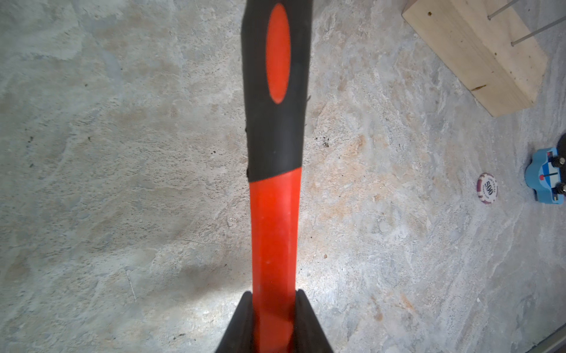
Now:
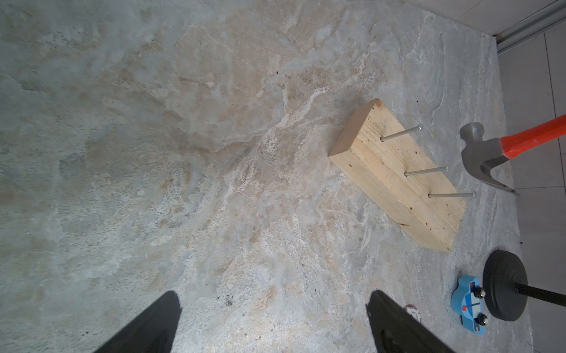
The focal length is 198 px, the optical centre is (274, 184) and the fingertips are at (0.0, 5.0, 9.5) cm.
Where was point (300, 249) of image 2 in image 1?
[383, 103]
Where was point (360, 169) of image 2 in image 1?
[442, 13]
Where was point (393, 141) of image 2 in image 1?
out of view
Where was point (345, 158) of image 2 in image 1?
[425, 4]
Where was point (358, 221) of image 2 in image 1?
[433, 84]
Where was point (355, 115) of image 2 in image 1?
out of view
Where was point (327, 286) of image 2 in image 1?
[409, 143]
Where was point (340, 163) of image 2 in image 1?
[416, 16]
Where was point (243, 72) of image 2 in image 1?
out of view
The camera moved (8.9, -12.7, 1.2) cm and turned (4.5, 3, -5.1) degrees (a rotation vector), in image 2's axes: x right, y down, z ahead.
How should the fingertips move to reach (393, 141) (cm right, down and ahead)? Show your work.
In image 1: out of view, so can't triangulate
Estimated depth ~ 24.6 cm
Right of the camera ~ 14.8 cm
Down from the camera ~ -5.1 cm
Offset = (right, down, depth) - fingertips = (14.8, -5.1, 24.6) - (0.0, 5.0, 9.5) = (14.8, -10.1, 15.1) cm
Between the fingers? no
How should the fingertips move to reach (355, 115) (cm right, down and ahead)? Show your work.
In image 1: out of view, so can't triangulate
Estimated depth ~ 25.5 cm
Right of the camera ~ 10.5 cm
Down from the camera ~ -8.4 cm
Offset = (right, down, depth) - fingertips = (10.5, -8.4, 25.5) - (0.0, 5.0, 9.5) = (10.5, -13.4, 16.0) cm
Between the fingers? no
